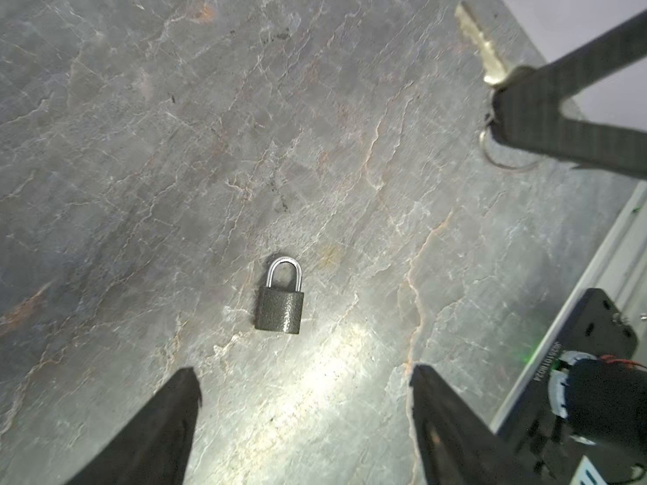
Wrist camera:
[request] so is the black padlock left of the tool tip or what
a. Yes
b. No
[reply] a
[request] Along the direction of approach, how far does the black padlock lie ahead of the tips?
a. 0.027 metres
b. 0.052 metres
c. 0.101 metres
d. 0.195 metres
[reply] c
